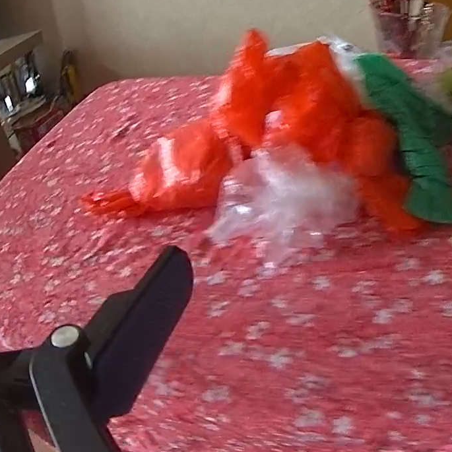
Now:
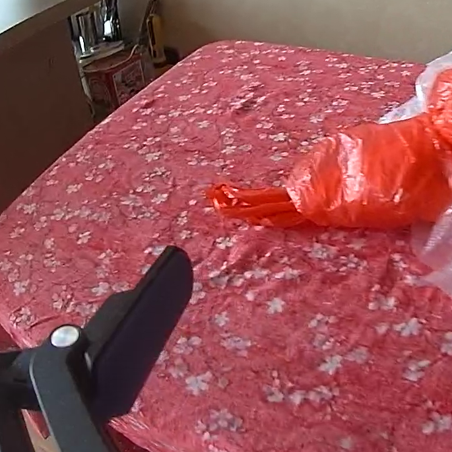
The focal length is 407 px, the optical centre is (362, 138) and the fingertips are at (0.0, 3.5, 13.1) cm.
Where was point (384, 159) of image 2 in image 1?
[186, 151]
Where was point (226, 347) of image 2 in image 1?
[91, 304]
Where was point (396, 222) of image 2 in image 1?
[206, 199]
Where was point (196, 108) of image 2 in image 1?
[86, 141]
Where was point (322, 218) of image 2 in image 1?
[156, 204]
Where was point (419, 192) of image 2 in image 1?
[211, 171]
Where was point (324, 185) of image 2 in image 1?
[152, 178]
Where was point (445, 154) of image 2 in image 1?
[229, 140]
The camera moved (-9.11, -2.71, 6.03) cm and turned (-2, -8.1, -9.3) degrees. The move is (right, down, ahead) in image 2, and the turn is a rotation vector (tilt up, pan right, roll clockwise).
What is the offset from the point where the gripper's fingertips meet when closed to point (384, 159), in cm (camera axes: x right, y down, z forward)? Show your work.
In image 1: (186, 151)
Lens distortion: too large to triangulate
Depth by eye ≈ 20.8 cm
Right of the camera = (x − centre x) × depth ÷ focal length = (384 − 362) × 20.8 ÷ 407 = 1.1 cm
Down from the camera = (y − centre y) × depth ÷ focal length = (159 − 138) × 20.8 ÷ 407 = 1.1 cm
From the fingertips = (right, down, depth) − fingertips = (1.1, 1.1, 20.8) − (0.0, 3.5, 13.1) = (1.1, -2.4, 7.7) cm
Is that point where the fingertips would close? no
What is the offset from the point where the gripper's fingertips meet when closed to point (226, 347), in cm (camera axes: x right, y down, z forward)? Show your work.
In image 1: (91, 304)
Lens distortion: significant, but it mostly cancels in the depth
With the camera's turn undone = (91, 304) rotated by (2, 8.1, 9.3) degrees = (150, 238)
Disparity in y = 238 − 347 = -109 px
Pixels from centre = 238 − 138 = 100 px
Depth = (focal length × move down − pixels from centre × move ahead) ÷ disparity = (407 × (-2.71) − 100 × 6.03) ÷ (-109) = (-1102.97 − 603) ÷ (-109) = -1705.97 ÷ (-109) = 15.7 cm
Right of the camera ≈ -6.0 cm
Down from the camera ≈ 9.4 cm
From the fingertips = (right, down, depth) − fingertips = (-6.0, 9.4, 15.7) − (0.0, 3.5, 13.1) = (-6.0, 5.9, 2.6) cm
Is that point where the fingertips would close? no
